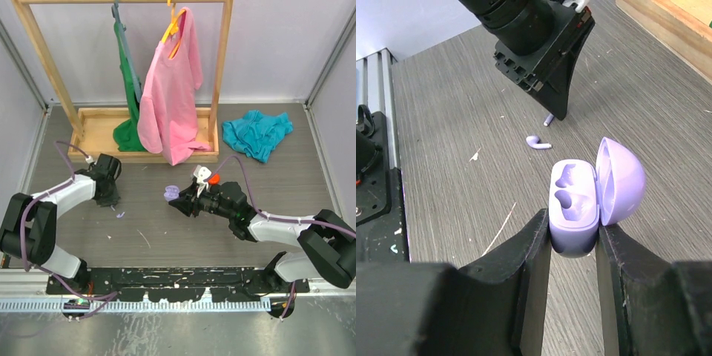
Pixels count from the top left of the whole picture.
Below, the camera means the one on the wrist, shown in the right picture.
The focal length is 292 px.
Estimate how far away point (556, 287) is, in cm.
26.0
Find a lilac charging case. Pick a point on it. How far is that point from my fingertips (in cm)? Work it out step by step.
Where the fingertips would meet: at (573, 216), depth ≈ 14.9 cm
Lilac charging case: at (574, 204), depth ≈ 12.3 cm
Ahead = object depth - fingertip depth = 12.3 - 14.9 = -2.6 cm
Right of the fingertips ≈ 0.1 cm
Down from the fingertips ≈ -0.8 cm
Distance = sqrt(ahead^2 + right^2 + down^2) = sqrt((-2.6)^2 + 0.1^2 + (-0.8)^2) = 2.7 cm
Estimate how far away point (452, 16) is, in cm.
57.5
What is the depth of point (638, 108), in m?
0.354
